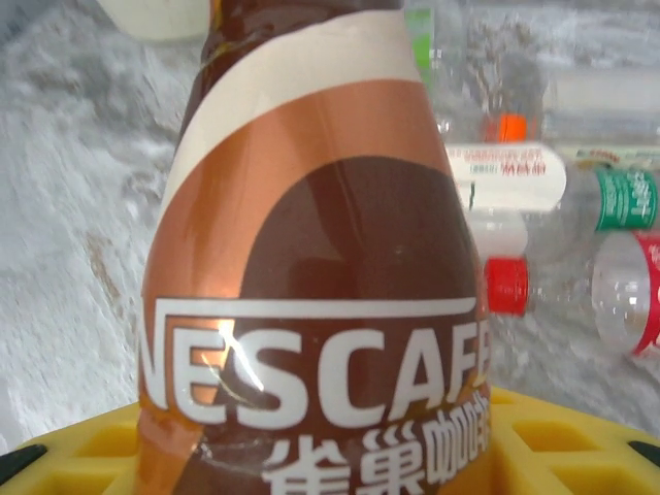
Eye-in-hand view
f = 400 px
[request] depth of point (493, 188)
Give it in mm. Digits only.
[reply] 200
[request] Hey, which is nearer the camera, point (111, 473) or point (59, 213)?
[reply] point (111, 473)
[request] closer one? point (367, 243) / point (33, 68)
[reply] point (367, 243)
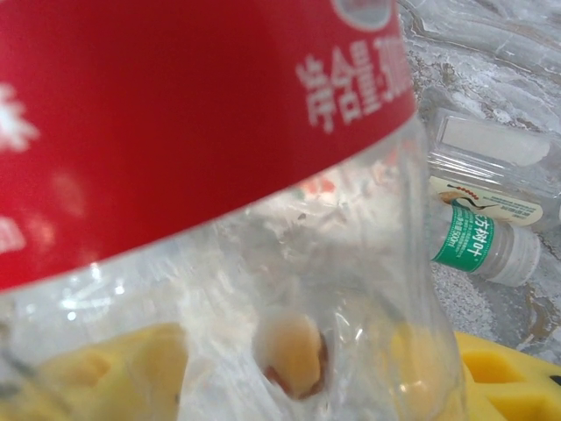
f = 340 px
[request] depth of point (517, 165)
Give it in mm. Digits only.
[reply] 277
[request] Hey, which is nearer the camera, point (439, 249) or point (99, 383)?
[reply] point (99, 383)
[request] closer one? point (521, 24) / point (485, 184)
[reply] point (485, 184)
